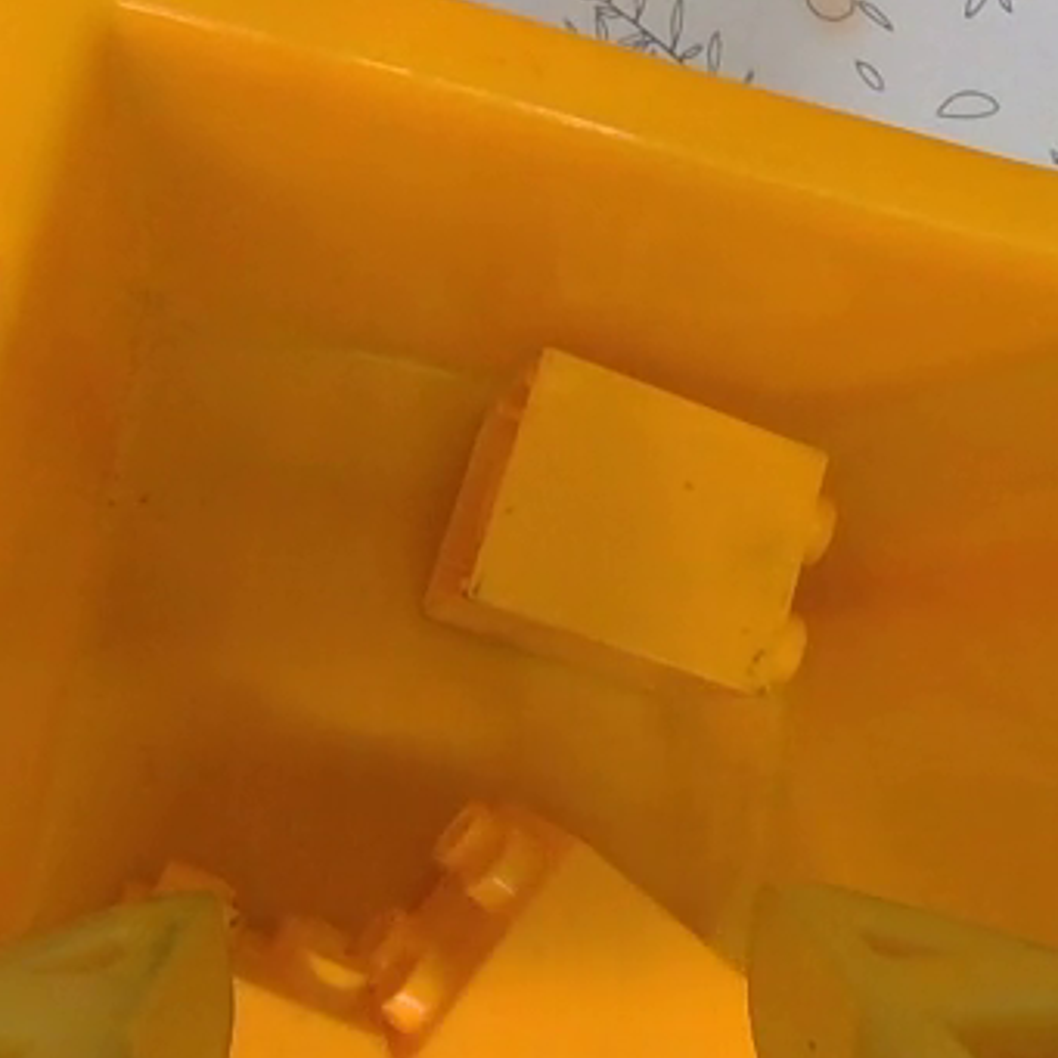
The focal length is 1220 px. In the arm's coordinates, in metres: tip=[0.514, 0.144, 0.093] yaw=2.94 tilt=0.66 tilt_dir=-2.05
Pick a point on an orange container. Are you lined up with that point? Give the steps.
Orange container: at (38, 150)
Where the gripper would land, going straight down: (377, 853)
Error right in the image ≈ -0.036 m
Error up in the image ≈ 0.060 m
Image right, in the arm's axes = (cos(yaw), sin(yaw)) = (cos(2.94), sin(2.94)) = (-0.980, 0.200)
Image up, in the arm's axes = (-sin(yaw), cos(yaw)) = (-0.200, -0.980)
Move = error right × image right + error up × image up = -0.036 × (-0.980, 0.200) + 0.060 × (-0.200, -0.980) = (0.023, -0.066) m
Target = tip + move = (0.514, 0.144) + (0.023, -0.066) = (0.537, 0.078) m
Distance to move = √(0.023² + (-0.066)²) = 0.070 m
Lined up (within 0.02 m)? 0.070 ≥ 0.02, so no
